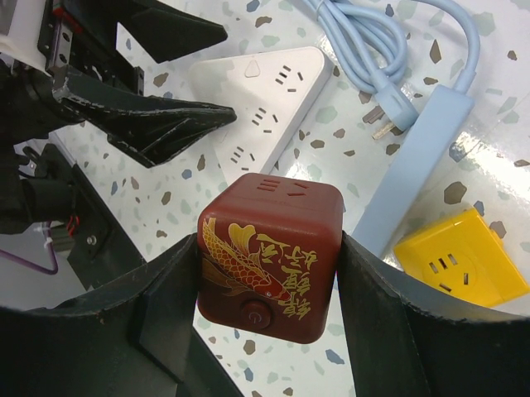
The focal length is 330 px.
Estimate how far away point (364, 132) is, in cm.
28.6
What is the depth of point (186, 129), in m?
0.26
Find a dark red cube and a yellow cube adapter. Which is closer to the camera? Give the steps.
Dark red cube: at (269, 233), depth: about 12.0 cm
Yellow cube adapter: at (455, 255), depth: about 20.5 cm
Depths: 12.0 < 20.5
Answer: dark red cube
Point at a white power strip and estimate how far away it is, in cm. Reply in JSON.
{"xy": [271, 88], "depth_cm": 28.9}
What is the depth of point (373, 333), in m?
0.09
